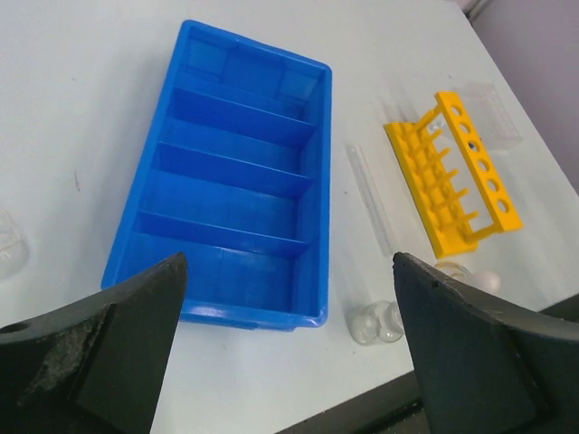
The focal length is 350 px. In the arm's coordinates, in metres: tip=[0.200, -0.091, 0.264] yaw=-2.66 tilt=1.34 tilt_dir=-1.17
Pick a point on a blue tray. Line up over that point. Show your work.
Blue tray: at (230, 190)
Going straight down, the gripper lands at: (213, 338)
Gap right in the picture ~ 0.003 m
Gap up in the picture ~ 0.177 m
Picture right, in the arm's axes = (cos(yaw), sin(yaw)) = (cos(-2.66), sin(-2.66)) = (-0.886, -0.463)
Picture up, in the arm's axes = (-sin(yaw), cos(yaw)) = (0.463, -0.886)
Move = gap right * picture right + gap up * picture up = 0.003 * (-0.886, -0.463) + 0.177 * (0.463, -0.886) = (0.079, -0.158) m
New position = tip + move = (0.200, -0.091) + (0.079, -0.158) = (0.279, -0.249) m
Length of the move = sqrt(0.079**2 + (-0.158)**2) = 0.177 m
Lined up before the move (within 0.02 m)? 0.177 >= 0.02, so no
